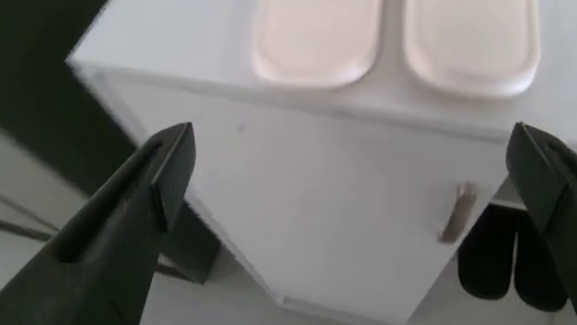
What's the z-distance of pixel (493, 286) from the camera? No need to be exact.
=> 61cm
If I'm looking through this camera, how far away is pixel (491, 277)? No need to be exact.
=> 61cm
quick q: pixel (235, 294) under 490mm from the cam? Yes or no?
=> No
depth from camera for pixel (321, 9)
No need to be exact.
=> 30cm
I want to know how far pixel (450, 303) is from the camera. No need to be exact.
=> 81cm
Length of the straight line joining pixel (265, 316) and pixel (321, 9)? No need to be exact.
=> 87cm
